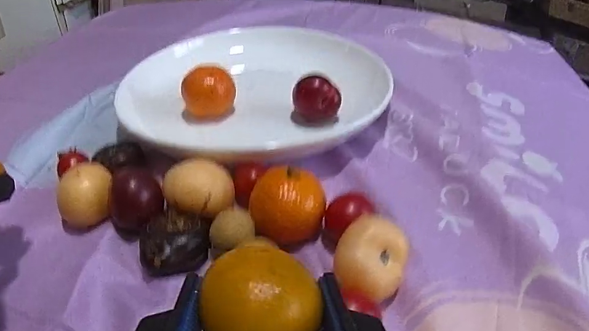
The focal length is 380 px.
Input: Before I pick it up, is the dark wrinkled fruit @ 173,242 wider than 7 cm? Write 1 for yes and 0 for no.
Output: 0
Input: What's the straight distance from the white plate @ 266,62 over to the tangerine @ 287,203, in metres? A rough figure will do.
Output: Looks like 0.26 m.
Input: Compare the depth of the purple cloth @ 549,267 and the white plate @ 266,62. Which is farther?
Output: I think the white plate.
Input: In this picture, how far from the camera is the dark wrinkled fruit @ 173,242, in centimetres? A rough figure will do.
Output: Its depth is about 21 cm.
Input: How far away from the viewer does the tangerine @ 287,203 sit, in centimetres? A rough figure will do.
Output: Around 22 cm.
